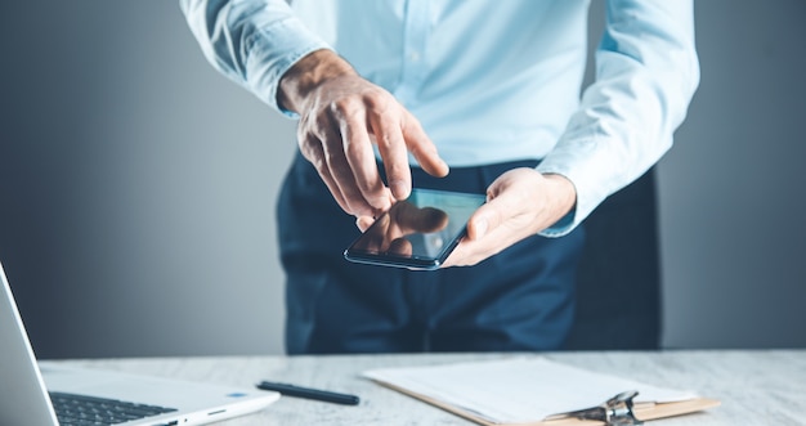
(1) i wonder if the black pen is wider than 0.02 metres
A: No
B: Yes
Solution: A
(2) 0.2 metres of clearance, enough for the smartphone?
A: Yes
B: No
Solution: A
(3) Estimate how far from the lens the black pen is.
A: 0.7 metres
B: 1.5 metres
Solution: B
